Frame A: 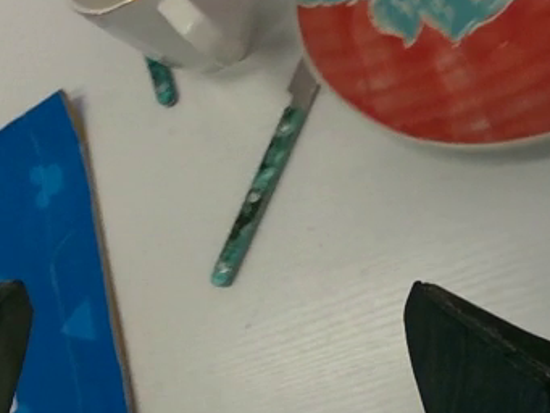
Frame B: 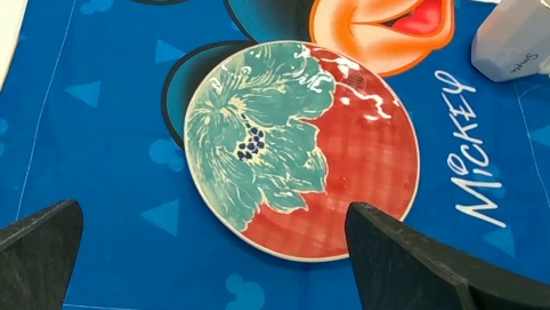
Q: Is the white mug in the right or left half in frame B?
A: right
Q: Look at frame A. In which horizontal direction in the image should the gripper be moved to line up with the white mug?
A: left
